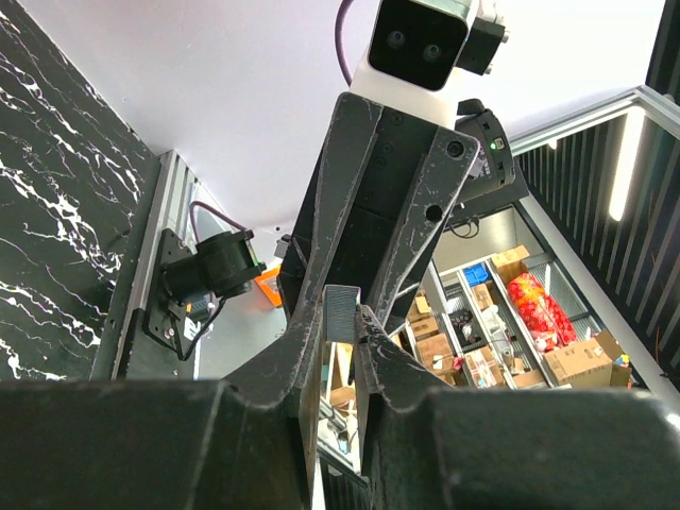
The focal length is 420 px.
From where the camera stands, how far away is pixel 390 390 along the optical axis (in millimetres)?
74

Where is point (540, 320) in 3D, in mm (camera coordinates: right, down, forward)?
(1720, 532, 3565)

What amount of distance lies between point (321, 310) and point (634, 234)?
3870 millimetres

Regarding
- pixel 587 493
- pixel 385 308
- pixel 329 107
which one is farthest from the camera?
pixel 329 107

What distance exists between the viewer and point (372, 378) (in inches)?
3.19

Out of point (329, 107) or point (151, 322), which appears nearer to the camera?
point (151, 322)

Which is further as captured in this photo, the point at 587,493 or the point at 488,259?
the point at 488,259

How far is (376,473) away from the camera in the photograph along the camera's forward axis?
61mm

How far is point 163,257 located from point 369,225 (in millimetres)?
480

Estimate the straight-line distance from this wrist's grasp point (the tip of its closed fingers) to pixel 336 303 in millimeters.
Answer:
4

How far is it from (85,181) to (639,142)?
3346 mm

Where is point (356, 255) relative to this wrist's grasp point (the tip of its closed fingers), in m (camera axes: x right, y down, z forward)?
(0.010, -0.021, 0.067)

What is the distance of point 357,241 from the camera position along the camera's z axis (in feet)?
0.71

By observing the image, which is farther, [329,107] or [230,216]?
[230,216]

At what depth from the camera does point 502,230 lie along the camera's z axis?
4356 millimetres

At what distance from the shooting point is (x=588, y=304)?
3.75m

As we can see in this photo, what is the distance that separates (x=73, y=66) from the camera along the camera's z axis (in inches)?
23.43

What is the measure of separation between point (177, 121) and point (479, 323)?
3358 millimetres

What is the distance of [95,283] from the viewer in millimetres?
483

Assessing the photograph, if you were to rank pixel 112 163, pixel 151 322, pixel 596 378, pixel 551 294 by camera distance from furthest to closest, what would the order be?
pixel 551 294, pixel 596 378, pixel 112 163, pixel 151 322

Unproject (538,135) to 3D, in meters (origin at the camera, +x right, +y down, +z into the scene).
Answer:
(0.448, -0.282, 0.938)

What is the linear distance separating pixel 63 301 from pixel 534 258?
4313 mm

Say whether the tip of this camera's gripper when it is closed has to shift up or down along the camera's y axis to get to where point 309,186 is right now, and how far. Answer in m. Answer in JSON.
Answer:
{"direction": "up", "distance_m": 0.056}

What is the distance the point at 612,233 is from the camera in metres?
3.46

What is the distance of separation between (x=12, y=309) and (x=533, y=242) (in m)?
4.48

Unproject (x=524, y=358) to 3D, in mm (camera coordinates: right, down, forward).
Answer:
(1541, 840, 3473)

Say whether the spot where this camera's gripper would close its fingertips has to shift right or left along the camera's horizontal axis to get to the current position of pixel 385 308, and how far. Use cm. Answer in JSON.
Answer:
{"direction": "right", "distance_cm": 2.0}
